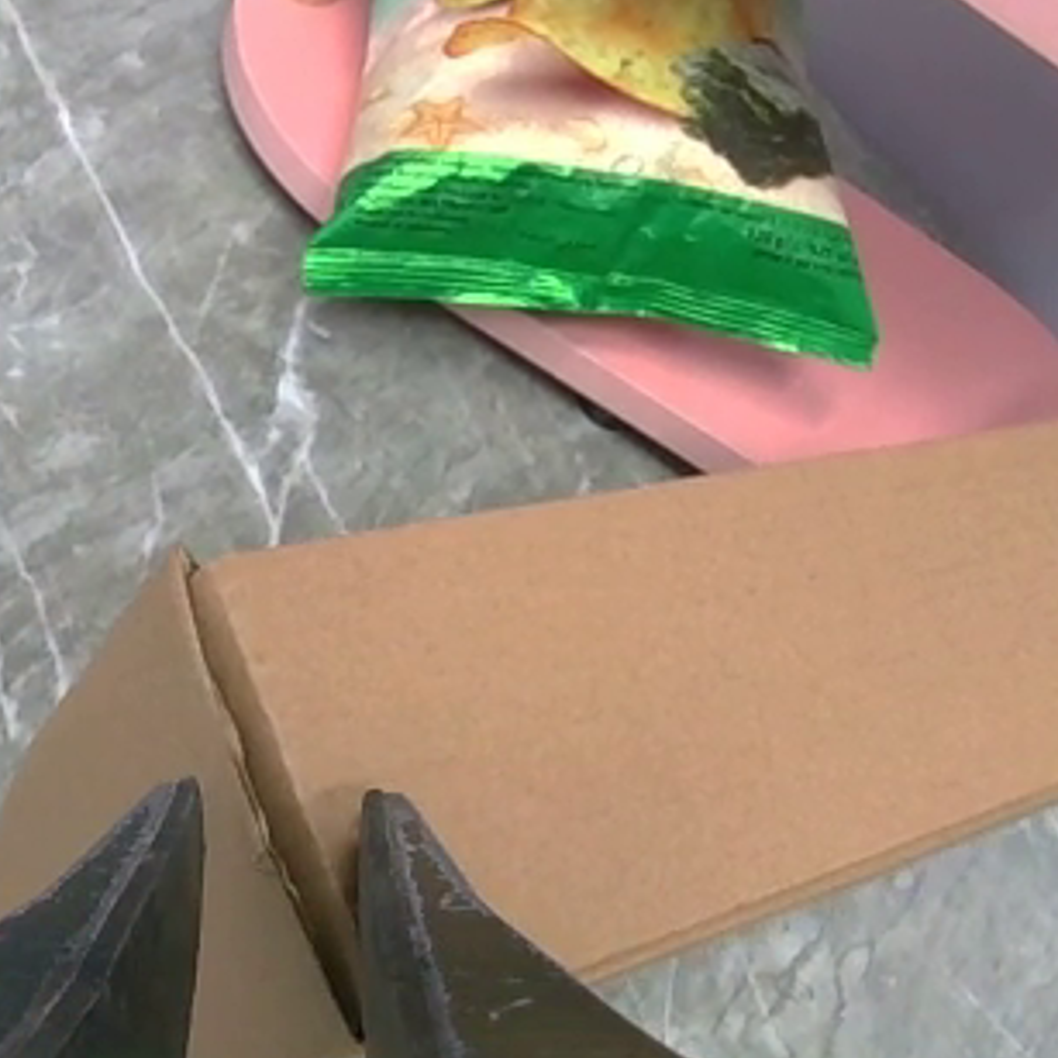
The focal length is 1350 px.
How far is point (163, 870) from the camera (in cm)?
12.7
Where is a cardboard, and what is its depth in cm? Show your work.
Location: (673, 708)
Opposite edges: (612, 498), (756, 918)
Span in pixels = √((756 - 612)² + (918 - 498)²) = 444 px
Actual span ≈ 6.1 cm
Distance = focal length × actual span / span in pixels = 1350 × 6.1 / 444 = 18.5 cm
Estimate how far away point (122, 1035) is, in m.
0.11
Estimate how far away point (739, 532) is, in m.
0.20
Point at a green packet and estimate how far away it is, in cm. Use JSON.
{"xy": [591, 139], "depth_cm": 39.0}
